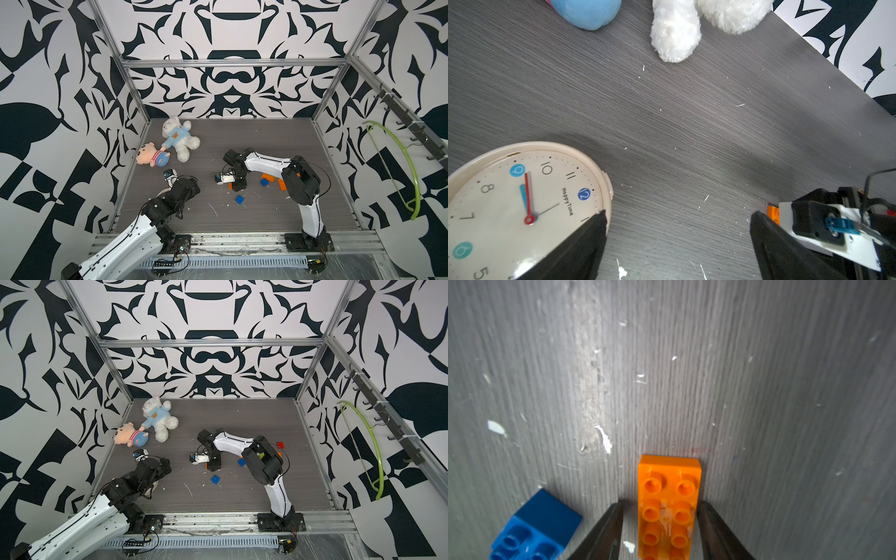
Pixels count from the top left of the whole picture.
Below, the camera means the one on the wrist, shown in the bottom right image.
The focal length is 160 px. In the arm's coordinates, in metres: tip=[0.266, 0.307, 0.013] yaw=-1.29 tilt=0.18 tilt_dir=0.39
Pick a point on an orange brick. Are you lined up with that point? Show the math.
Orange brick: pixel (669, 478)
Going straight down, the gripper lands at: (667, 510)
Error right in the picture ≈ 0.002 m
Error up in the picture ≈ 0.029 m
Picture right, in the arm's axes = (cos(yaw), sin(yaw)) = (cos(-1.29), sin(-1.29)) = (0.277, -0.961)
Picture up, in the arm's axes = (-sin(yaw), cos(yaw)) = (0.961, 0.277)
Move = error right * picture right + error up * picture up = 0.002 * (0.277, -0.961) + 0.029 * (0.961, 0.277) = (0.028, 0.006) m
New position = tip + move = (0.266, 0.307) + (0.028, 0.006) = (0.294, 0.313) m
Distance to move = sqrt(0.028^2 + 0.006^2) = 0.029 m
Lined up (within 0.02 m)? 0.029 >= 0.02, so no
